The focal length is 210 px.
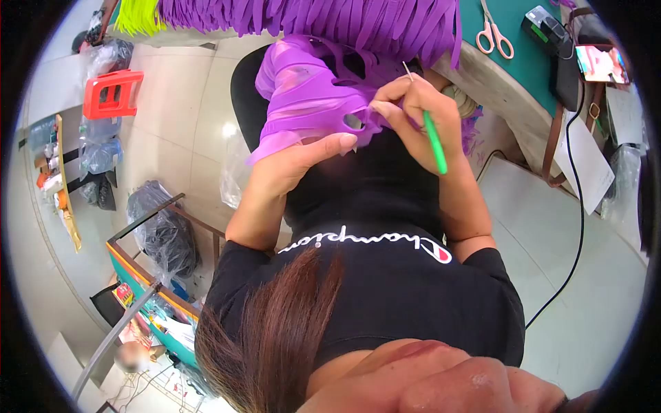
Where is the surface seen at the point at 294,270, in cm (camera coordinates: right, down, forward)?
(-4.0, 7.2, 21.5)

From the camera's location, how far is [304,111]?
185 mm

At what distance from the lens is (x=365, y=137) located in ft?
0.758

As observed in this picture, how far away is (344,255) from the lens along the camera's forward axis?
0.236 meters

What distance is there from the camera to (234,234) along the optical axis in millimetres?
312

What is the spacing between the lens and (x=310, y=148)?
19.6 cm

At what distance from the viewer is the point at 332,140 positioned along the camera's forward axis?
0.200m

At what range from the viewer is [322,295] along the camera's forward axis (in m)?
0.192

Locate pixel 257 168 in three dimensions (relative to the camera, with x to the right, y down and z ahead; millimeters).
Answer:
(-75, -34, 204)

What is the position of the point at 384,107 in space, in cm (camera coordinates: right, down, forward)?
(5.2, -9.4, 19.1)

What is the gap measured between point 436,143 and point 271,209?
20.2 centimetres

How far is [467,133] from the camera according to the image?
0.720m

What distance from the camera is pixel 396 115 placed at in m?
0.188

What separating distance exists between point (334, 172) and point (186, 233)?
1.392 metres
